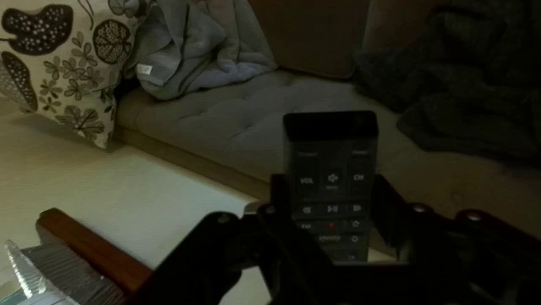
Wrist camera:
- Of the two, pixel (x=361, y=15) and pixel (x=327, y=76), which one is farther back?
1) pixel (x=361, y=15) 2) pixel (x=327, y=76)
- 2) pixel (x=327, y=76)
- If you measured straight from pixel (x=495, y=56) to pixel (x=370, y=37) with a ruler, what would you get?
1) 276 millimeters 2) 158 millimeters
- 1) 276 millimeters
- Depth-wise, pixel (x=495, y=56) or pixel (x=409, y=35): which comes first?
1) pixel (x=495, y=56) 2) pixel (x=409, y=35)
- 1) pixel (x=495, y=56)
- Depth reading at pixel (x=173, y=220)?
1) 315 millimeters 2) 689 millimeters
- 2) 689 millimeters
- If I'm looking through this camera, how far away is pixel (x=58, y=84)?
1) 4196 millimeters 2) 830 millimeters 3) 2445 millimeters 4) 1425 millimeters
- 2) 830 millimeters
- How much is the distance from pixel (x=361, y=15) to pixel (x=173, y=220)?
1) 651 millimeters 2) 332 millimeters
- 1) 651 millimeters
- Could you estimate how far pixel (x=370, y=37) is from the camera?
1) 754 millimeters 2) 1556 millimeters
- 1) 754 millimeters
